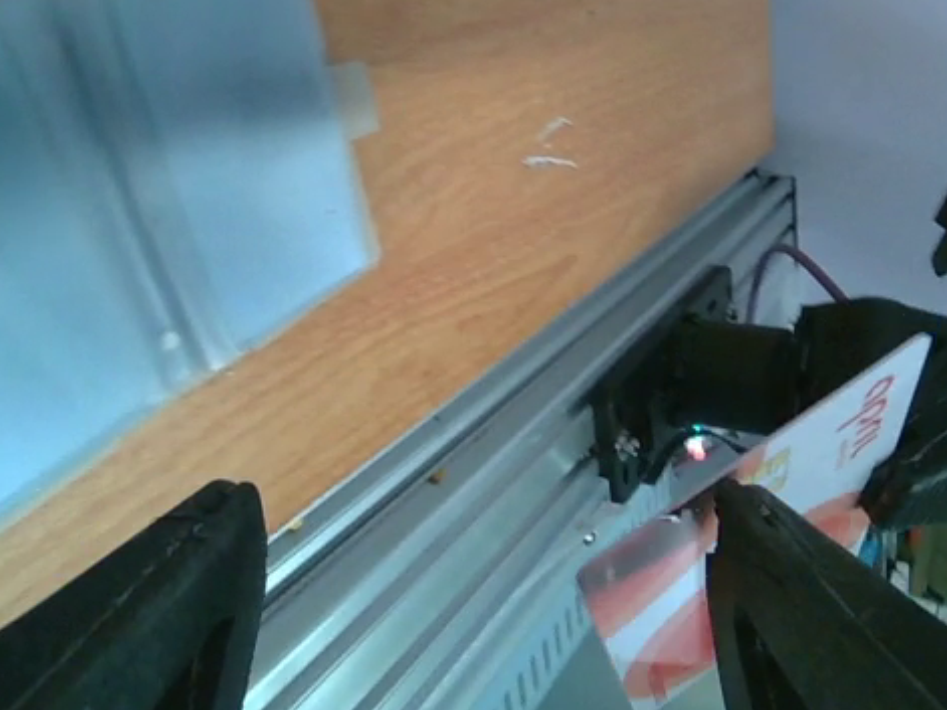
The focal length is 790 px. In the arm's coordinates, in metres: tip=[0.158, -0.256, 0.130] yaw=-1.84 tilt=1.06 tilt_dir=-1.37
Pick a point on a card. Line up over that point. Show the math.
Card: at (821, 463)
Going straight down, the gripper lands at: (6, 392)
Gap right in the picture ~ 0.036 m
Gap up in the picture ~ 0.004 m
Picture right, in the arm's axes = (cos(yaw), sin(yaw)) = (cos(-1.84), sin(-1.84)) = (-0.266, -0.964)
Picture up, in the arm's axes = (-sin(yaw), cos(yaw)) = (0.964, -0.266)
Move = gap right * picture right + gap up * picture up = 0.036 * (-0.266, -0.964) + 0.004 * (0.964, -0.266) = (-0.006, -0.036) m
Target = tip + move = (0.158, -0.256) + (-0.006, -0.036) = (0.152, -0.292) m
Distance to move = sqrt((-0.006)**2 + (-0.036)**2) = 0.036 m
Lined up before moving (within 0.02 m)? 0.036 >= 0.02, so no
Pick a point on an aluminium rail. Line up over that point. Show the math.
Aluminium rail: at (507, 435)
Going straight down, the gripper lands at: (6, 392)
Gap right in the picture ~ 0.204 m
Gap up in the picture ~ -0.058 m
Picture right, in the arm's axes = (cos(yaw), sin(yaw)) = (cos(-1.84), sin(-1.84)) = (-0.266, -0.964)
Picture up, in the arm's axes = (-sin(yaw), cos(yaw)) = (0.964, -0.266)
Move = gap right * picture right + gap up * picture up = 0.204 * (-0.266, -0.964) + (-0.058) * (0.964, -0.266) = (-0.110, -0.181) m
Target = tip + move = (0.158, -0.256) + (-0.110, -0.181) = (0.048, -0.437) m
Distance to move = sqrt((-0.110)**2 + (-0.181)**2) = 0.212 m
Lined up before moving (within 0.02 m)? 0.212 >= 0.02, so no
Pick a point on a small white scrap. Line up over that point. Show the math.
Small white scrap: at (545, 161)
Going straight down, the gripper lands at: (6, 392)
Gap right in the picture ~ 0.227 m
Gap up in the picture ~ 0.060 m
Picture right, in the arm's axes = (cos(yaw), sin(yaw)) = (cos(-1.84), sin(-1.84)) = (-0.266, -0.964)
Picture up, in the arm's axes = (-sin(yaw), cos(yaw)) = (0.964, -0.266)
Move = gap right * picture right + gap up * picture up = 0.227 * (-0.266, -0.964) + 0.060 * (0.964, -0.266) = (-0.003, -0.235) m
Target = tip + move = (0.158, -0.256) + (-0.003, -0.235) = (0.155, -0.491) m
Distance to move = sqrt((-0.003)**2 + (-0.235)**2) = 0.235 m
Lined up before moving (within 0.02 m)? 0.235 >= 0.02, so no
